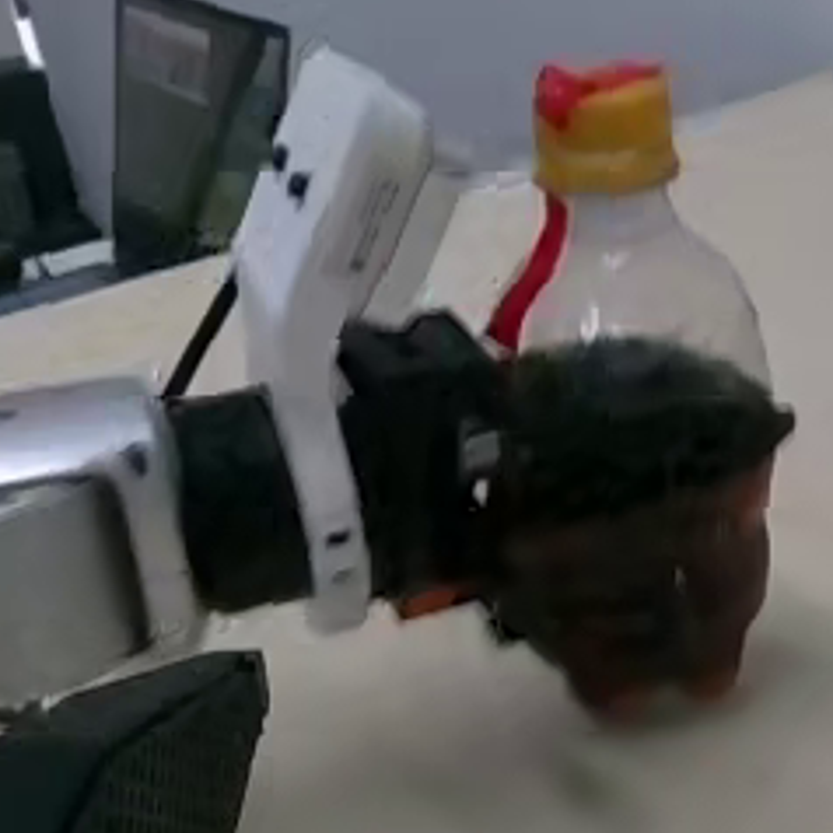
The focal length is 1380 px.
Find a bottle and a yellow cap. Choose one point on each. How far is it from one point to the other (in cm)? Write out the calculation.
Bottle: pixel (645, 596), depth ≈ 32.2 cm
Yellow cap: pixel (603, 117), depth ≈ 28.3 cm
Offset across the image ≈ 10.0 cm
Depth offset = 32.2 − 28.3 = 3.9 cm
Distance = √(offset across the image² + depth offset²) = √(10.0² + 3.9²) = 10.7 cm
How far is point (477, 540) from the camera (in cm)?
30.3
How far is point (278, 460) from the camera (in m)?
0.273
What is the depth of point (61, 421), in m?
0.268
